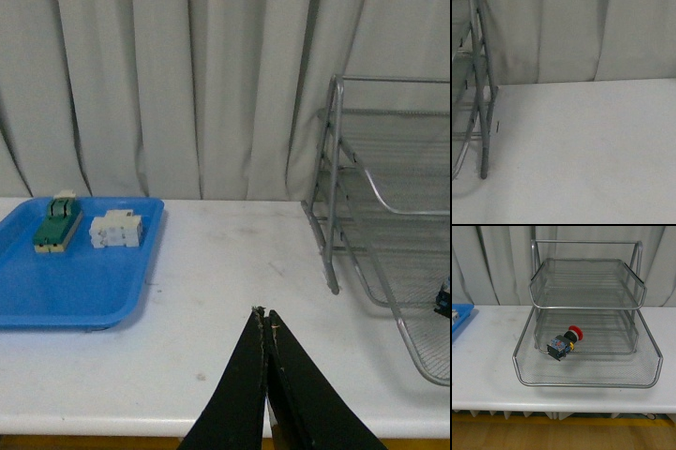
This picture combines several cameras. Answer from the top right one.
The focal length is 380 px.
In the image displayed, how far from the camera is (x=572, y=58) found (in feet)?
2.517

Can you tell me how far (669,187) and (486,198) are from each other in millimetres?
245

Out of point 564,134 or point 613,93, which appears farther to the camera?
point 613,93

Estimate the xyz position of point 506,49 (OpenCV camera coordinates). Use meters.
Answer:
(-0.114, -0.124, 0.745)

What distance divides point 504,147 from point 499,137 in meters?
0.027

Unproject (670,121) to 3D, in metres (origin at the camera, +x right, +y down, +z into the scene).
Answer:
(0.181, 0.017, 0.669)

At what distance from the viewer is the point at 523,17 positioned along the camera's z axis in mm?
719

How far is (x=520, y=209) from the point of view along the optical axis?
473mm

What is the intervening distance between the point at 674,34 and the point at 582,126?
0.906 ft

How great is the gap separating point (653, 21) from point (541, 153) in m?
0.354

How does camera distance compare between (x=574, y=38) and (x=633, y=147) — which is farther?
(x=574, y=38)

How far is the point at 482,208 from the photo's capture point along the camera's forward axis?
471 mm

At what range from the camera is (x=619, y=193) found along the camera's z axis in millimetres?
510

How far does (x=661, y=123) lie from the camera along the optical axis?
2.174 feet

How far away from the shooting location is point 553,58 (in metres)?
0.763

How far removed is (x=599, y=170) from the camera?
551mm

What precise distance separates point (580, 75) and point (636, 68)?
0.115m

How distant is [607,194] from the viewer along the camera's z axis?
1.657ft

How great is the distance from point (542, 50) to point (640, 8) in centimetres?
19.6

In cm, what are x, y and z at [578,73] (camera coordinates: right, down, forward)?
(2.8, -7.8, 78.8)
